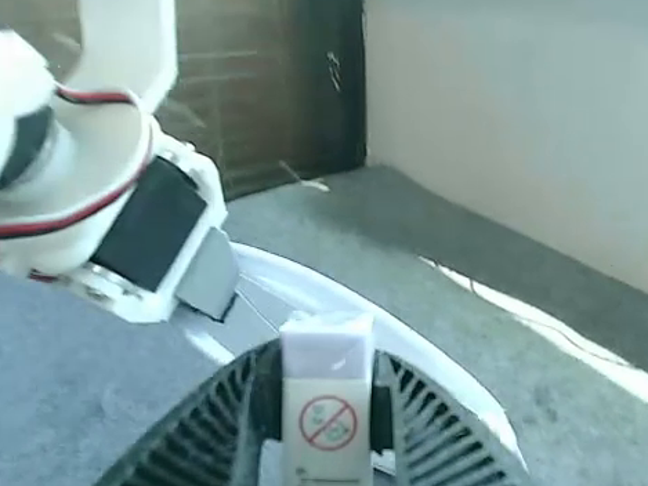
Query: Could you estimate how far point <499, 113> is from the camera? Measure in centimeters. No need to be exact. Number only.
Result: 58
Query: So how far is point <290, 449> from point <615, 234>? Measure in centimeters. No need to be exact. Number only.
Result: 47
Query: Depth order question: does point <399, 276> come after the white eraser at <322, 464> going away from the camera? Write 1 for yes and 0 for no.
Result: 1
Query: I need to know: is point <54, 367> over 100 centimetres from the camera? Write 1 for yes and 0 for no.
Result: 0
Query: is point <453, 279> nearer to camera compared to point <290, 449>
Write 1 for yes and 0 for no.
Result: 0
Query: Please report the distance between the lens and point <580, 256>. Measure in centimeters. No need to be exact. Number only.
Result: 55
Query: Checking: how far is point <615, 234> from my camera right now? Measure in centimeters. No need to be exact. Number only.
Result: 51
